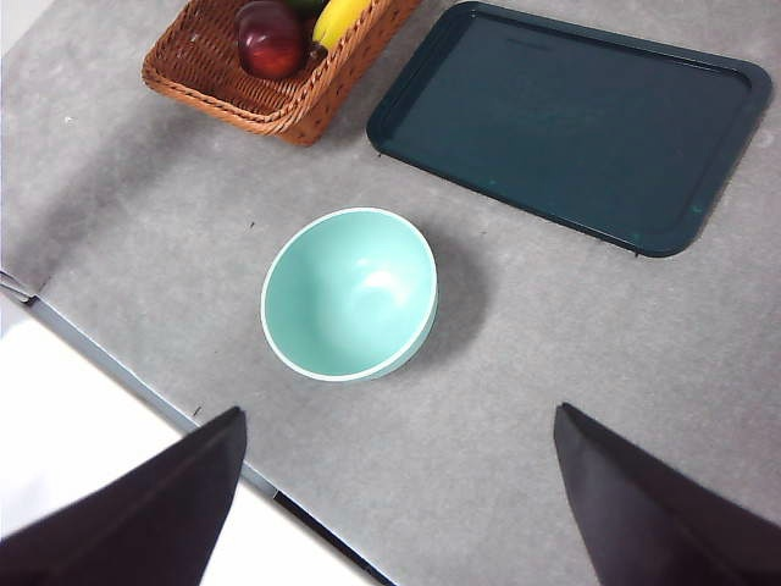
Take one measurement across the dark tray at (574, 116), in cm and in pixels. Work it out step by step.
True span ≈ 26.8 cm
Edge pixels: (416, 51), (731, 173)
Apparent span = √((731 - 416)² + (173 - 51)²) = 338 px
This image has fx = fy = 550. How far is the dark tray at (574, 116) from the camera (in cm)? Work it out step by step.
Depth = focal length · true span / apparent span = 550 · 26.8 / 338 = 43.6 cm
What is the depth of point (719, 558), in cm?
6.9
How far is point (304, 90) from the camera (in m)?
0.418
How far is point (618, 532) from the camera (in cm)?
9.4
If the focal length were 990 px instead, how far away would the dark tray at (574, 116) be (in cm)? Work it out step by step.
Depth = focal length · true span / apparent span = 990 · 26.8 / 338 = 78.5 cm
